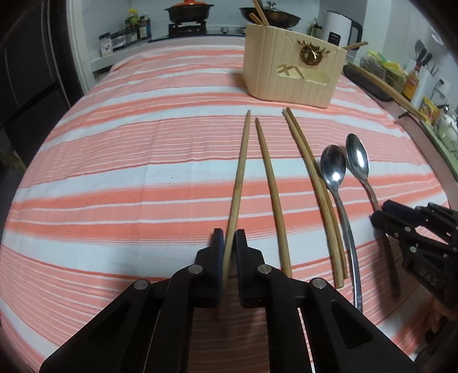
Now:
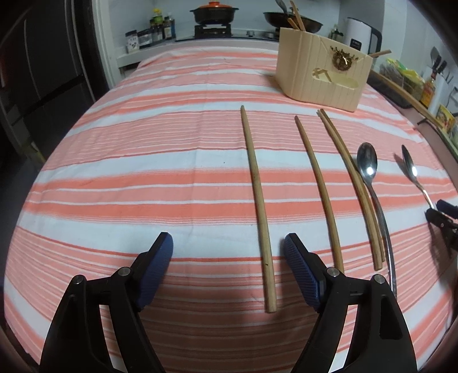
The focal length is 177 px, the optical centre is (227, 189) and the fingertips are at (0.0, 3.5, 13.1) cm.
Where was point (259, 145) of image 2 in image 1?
[210, 155]
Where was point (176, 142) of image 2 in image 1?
[130, 157]
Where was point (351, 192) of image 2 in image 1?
[313, 201]
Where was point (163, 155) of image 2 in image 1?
[118, 172]
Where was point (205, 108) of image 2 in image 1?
[162, 116]
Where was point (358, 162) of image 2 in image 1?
[322, 167]
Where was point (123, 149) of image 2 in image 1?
[84, 167]
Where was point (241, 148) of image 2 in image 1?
[191, 160]
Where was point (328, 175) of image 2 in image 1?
[286, 184]
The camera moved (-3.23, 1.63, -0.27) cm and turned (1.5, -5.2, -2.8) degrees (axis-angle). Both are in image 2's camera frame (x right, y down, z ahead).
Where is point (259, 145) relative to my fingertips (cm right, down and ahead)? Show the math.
Match in image 1: (210, 155)
Lens distortion: small
Without the rotation = (210, 155) rotated by (-1.5, 5.2, 2.8) degrees = (228, 160)
Parallax in x = 228 - 259 = -31 px
Pixels from centre = 228 - 227 = 1 px
Depth = (focal length · move right - pixels from centre · move ahead) / parallax = (177 · (-3.23) - 1 · (-0.27)) / (-31) = (-571.71 - (-0.27)) / (-31) = -571.44 / (-31) = 18.4 cm
Right of the camera ≈ 3.5 cm
Down from the camera ≈ -4.8 cm
From the fingertips = (right, down, depth) - fingertips = (3.5, -4.8, 18.4) - (0.0, 3.5, 13.1) = (3.5, -8.3, 5.3) cm
Between the fingers? no
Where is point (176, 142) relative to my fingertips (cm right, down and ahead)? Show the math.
Match in image 1: (130, 157)
Lens distortion: too large to triangulate
Depth by eye ≈ 18.1 cm
Right of the camera ≈ -5.5 cm
Down from the camera ≈ -5.1 cm
From the fingertips = (right, down, depth) - fingertips = (-5.5, -5.1, 18.1) - (0.0, 3.5, 13.1) = (-5.5, -8.6, 5.0) cm
Between the fingers? no
